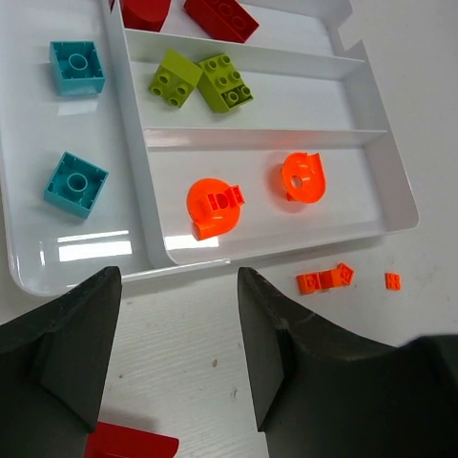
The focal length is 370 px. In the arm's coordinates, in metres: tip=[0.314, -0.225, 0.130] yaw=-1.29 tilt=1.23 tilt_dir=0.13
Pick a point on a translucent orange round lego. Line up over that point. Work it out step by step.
Translucent orange round lego: at (303, 176)
Spot straight below the gripper: (121, 308)
Error right in the image ~ 0.152 m
Error up in the image ~ 0.119 m
Image right, in the arm's axes = (cos(yaw), sin(yaw)) = (cos(-1.29), sin(-1.29)) = (0.277, -0.961)
Image up, in the arm's axes = (-sin(yaw), cos(yaw)) = (0.961, 0.277)
Move = error right * image right + error up * image up = 0.152 * (0.277, -0.961) + 0.119 * (0.961, 0.277) = (0.156, -0.113) m
Goal = tip + move = (0.314, -0.225) + (0.156, -0.113) = (0.470, -0.338) m
Length of the move = sqrt(0.156**2 + (-0.113)**2) = 0.193 m
Lined up before the move (within 0.02 m)? 0.193 >= 0.02, so no
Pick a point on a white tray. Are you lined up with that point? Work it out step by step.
White tray: at (316, 102)
Spot straight below the gripper: (121, 308)
Error right in the image ~ 0.187 m
Error up in the image ~ 0.216 m
Image right, in the arm's axes = (cos(yaw), sin(yaw)) = (cos(-1.29), sin(-1.29)) = (0.277, -0.961)
Image up, in the arm's axes = (-sin(yaw), cos(yaw)) = (0.961, 0.277)
Move = error right * image right + error up * image up = 0.187 * (0.277, -0.961) + 0.216 * (0.961, 0.277) = (0.259, -0.120) m
Goal = tip + move = (0.314, -0.225) + (0.259, -0.120) = (0.573, -0.345) m
Length of the move = sqrt(0.259**2 + (-0.120)**2) = 0.285 m
Lined up (within 0.02 m)? 0.285 >= 0.02, so no
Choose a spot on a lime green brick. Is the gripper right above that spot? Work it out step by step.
Lime green brick: at (178, 75)
Spot straight below the gripper: (121, 308)
Error right in the image ~ 0.025 m
Error up in the image ~ 0.170 m
Image right, in the arm's axes = (cos(yaw), sin(yaw)) = (cos(-1.29), sin(-1.29)) = (0.277, -0.961)
Image up, in the arm's axes = (-sin(yaw), cos(yaw)) = (0.961, 0.277)
Move = error right * image right + error up * image up = 0.025 * (0.277, -0.961) + 0.170 * (0.961, 0.277) = (0.170, 0.023) m
Goal = tip + move = (0.314, -0.225) + (0.170, 0.023) = (0.484, -0.202) m
Length of the move = sqrt(0.170**2 + 0.023**2) = 0.172 m
Lined up (within 0.02 m)? 0.172 >= 0.02, so no
